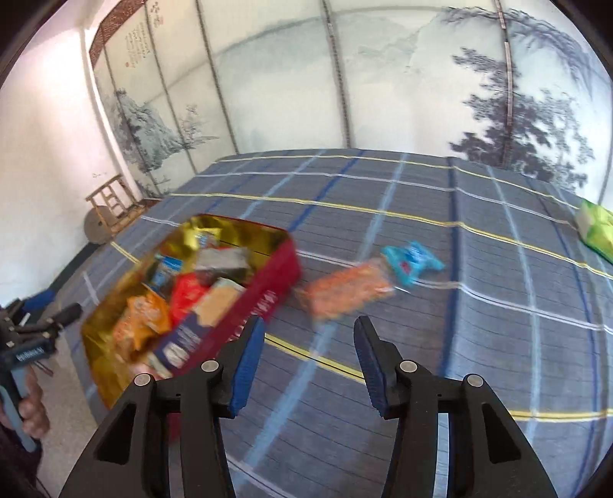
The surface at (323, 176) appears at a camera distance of 17.1 inches.
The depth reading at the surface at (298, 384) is 6.4 inches.
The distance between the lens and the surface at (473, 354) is 5.7 inches.
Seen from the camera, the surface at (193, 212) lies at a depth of 17.0 inches.
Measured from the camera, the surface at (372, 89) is 20.5 inches away.
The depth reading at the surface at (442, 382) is 2.4 inches.
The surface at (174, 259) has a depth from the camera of 10.7 inches.
